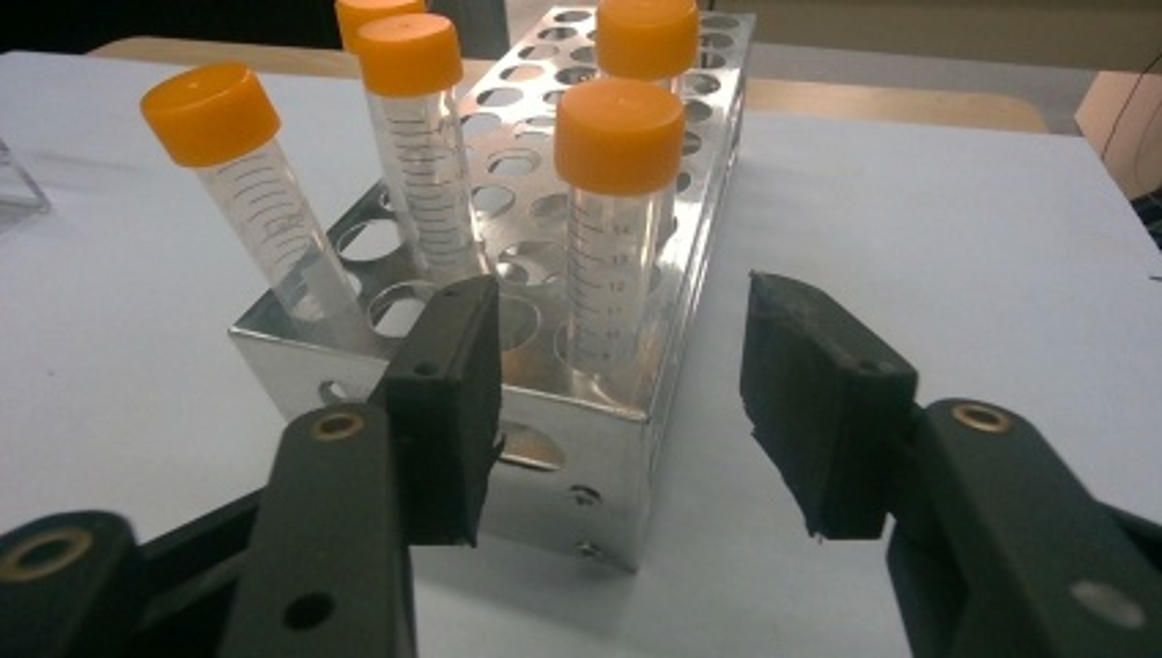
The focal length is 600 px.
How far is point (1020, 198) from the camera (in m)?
0.295
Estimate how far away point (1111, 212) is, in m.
0.285
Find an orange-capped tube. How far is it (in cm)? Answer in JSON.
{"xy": [617, 116], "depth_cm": 10.0}
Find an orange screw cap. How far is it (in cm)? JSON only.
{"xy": [409, 45], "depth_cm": 11.7}
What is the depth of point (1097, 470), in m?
0.188
